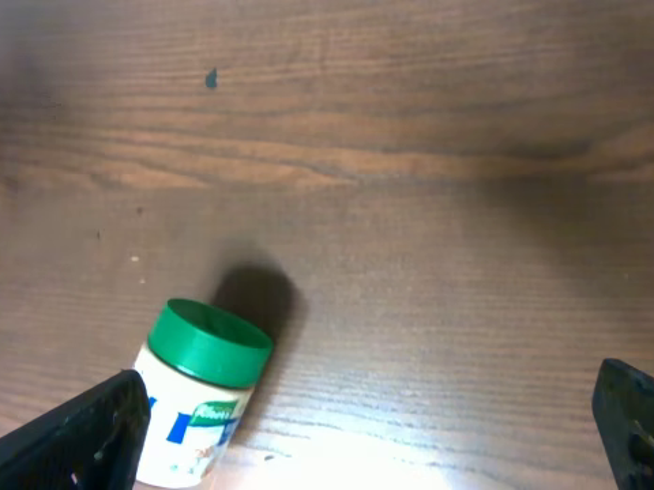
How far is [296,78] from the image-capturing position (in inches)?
12.35

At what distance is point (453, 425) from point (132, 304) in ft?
0.753

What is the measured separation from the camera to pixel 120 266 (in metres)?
0.330

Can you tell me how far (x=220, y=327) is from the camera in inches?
9.89

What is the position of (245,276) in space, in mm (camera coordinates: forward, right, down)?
(300, -53, 21)

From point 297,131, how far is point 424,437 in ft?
0.695

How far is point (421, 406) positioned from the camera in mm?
255

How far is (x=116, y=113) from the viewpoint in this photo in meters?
0.354

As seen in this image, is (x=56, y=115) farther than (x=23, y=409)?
Yes

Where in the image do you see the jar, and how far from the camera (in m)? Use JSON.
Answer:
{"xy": [200, 381], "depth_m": 0.232}

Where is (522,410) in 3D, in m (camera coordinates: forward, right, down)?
(0.239, 0.110, 0.093)

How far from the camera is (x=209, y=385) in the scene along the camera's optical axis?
9.20 inches

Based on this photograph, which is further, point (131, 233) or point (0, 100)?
point (0, 100)

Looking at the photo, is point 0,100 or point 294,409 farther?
point 0,100

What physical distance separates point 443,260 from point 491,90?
4.45 inches

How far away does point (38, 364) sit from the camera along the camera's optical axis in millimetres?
337

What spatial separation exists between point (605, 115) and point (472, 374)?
0.571 ft

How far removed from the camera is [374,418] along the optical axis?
10.32 inches
